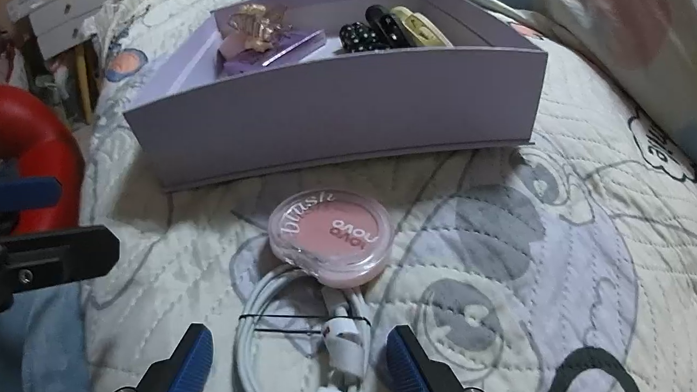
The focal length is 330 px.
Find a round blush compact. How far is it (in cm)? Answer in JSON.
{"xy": [338, 234], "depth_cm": 14.0}
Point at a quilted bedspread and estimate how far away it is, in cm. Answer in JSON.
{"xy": [572, 265], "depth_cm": 12.2}
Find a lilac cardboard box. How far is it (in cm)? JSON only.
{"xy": [203, 127], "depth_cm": 15.4}
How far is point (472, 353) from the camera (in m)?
0.109
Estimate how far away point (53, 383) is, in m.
0.158
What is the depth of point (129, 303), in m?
0.139
